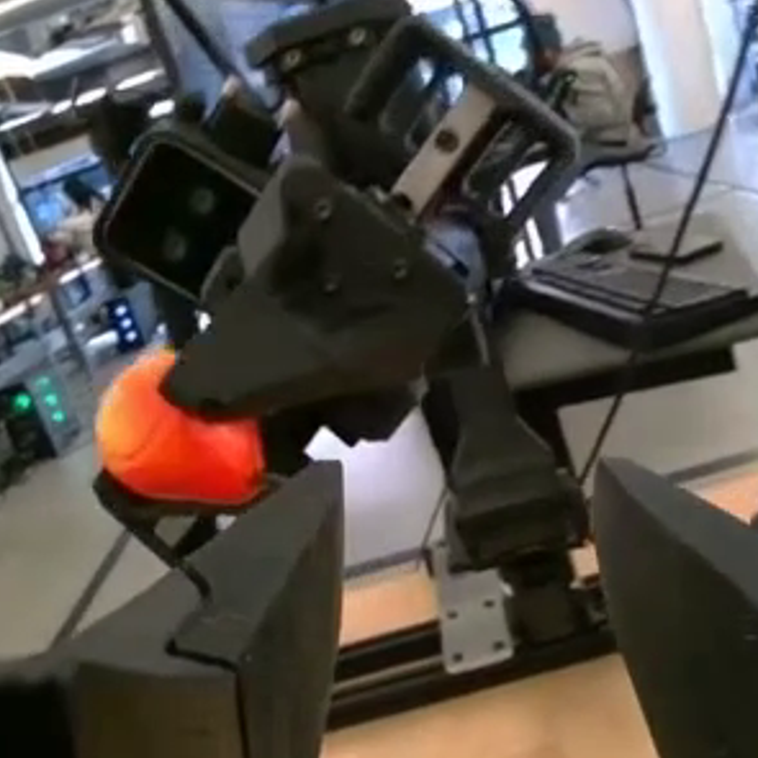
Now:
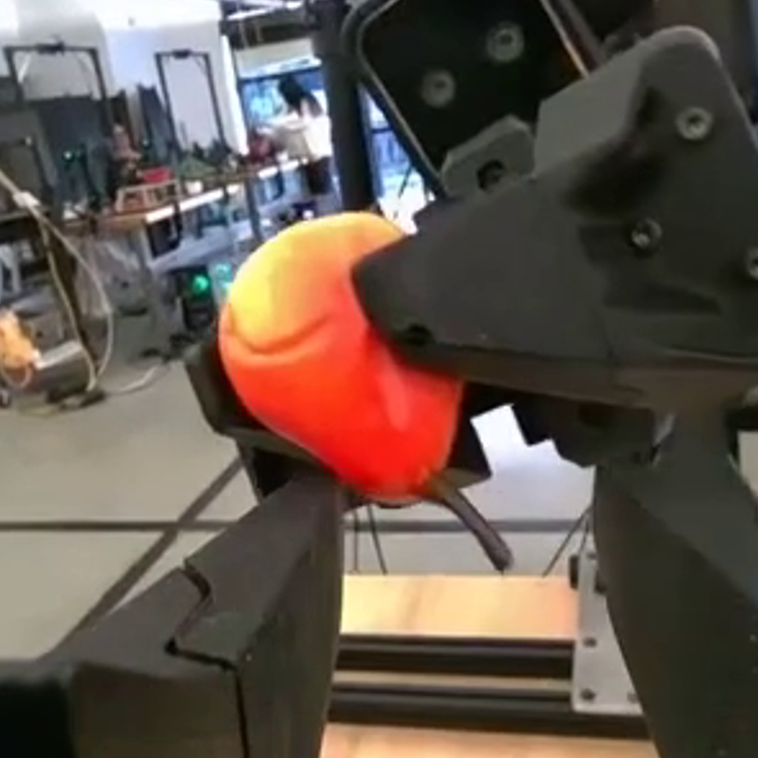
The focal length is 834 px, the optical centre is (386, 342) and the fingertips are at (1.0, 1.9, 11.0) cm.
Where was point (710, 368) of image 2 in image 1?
[403, 343]
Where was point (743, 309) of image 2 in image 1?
[409, 299]
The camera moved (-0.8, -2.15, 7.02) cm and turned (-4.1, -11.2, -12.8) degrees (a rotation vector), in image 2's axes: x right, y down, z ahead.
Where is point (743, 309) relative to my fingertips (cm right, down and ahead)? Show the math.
In image 1: (409, 299)
Lens distortion: small
With the camera's turn undone = (409, 299) rotated by (4.1, 11.2, 12.8) degrees = (591, 262)
Disparity in x = 591 − 743 = -152 px
Pixels from centre = 591 − 386 = 205 px
Depth = (focal length × move right − pixels from centre × move ahead) / disparity = (834 × (-0.8) − 205 × 7.02) / (-152) = (-667.2 − 1439.1) / (-152) = -2106.3 / (-152) = 13.9 cm
Right of the camera = (x − centre x) × depth / focal length = (743 − 386) × 13.9 / 834 = 6.0 cm
Down from the camera = (y − centre y) × depth / focal length = (309 − 342) × 13.9 / 834 = -0.5 cm
Offset = (right, down, depth) − fingertips = (6.0, -0.5, 13.9) − (1.0, 1.9, 11.0) = (5.0, -2.4, 2.9) cm
Is that point where the fingertips would close? no
